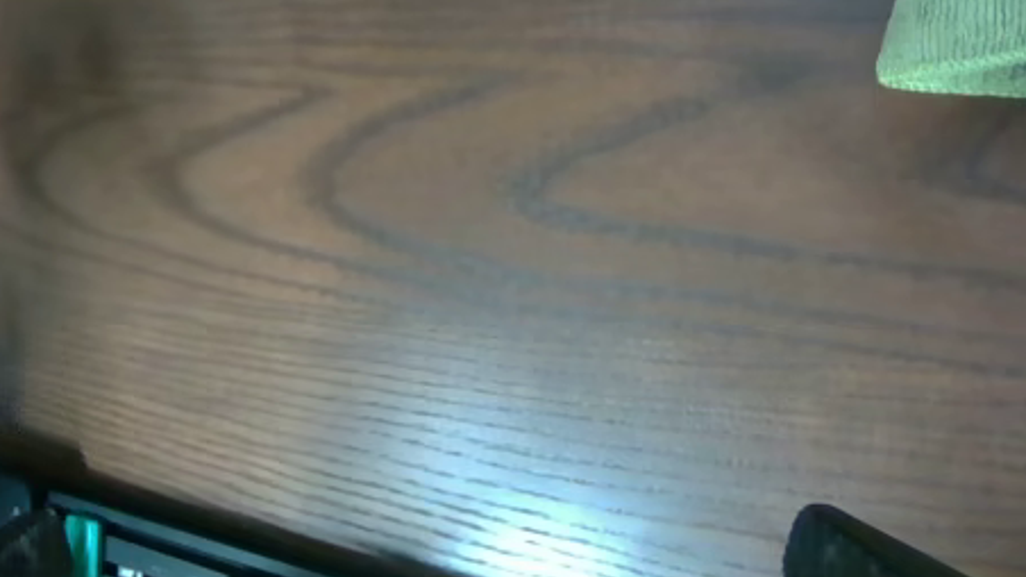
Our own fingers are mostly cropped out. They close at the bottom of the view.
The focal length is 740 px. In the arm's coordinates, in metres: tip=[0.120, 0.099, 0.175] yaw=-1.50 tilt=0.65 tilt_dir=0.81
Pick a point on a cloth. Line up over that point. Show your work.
Cloth: at (1022, 5)
Spot straight below the gripper: (662, 411)
Error right in the picture ≈ 0.097 m
Error up in the picture ≈ 0.114 m
Picture right, in the arm's axes = (cos(yaw), sin(yaw)) = (cos(-1.50), sin(-1.50)) = (0.071, -0.997)
Picture up, in the arm's axes = (-sin(yaw), cos(yaw)) = (0.997, 0.071)
Move = error right · picture right + error up · picture up = 0.097 · (0.071, -0.997) + 0.114 · (0.997, 0.071) = (0.121, -0.089) m
Target = tip + move = (0.120, 0.099) + (0.121, -0.089) = (0.241, 0.010) m
Distance to move = √(0.121² + (-0.089)²) = 0.150 m
Lined up to begin with (within 0.02 m)? 0.150 ≥ 0.02, so no
